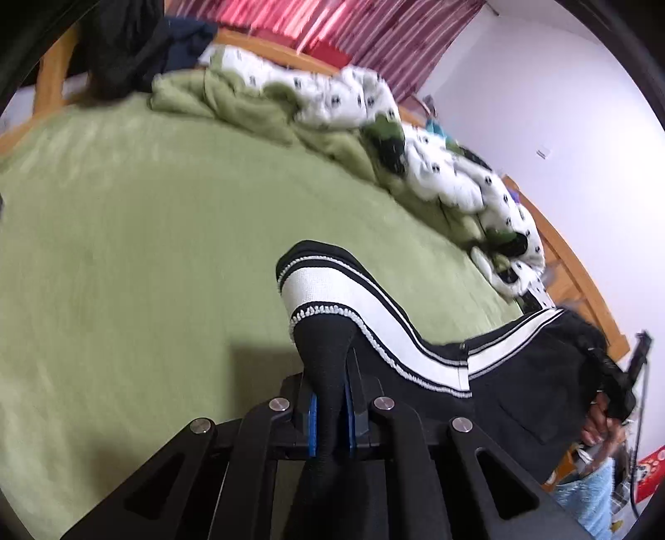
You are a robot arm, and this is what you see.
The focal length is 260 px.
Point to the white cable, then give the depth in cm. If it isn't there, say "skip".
skip

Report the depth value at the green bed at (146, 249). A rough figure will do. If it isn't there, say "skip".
Close to 23 centimeters.

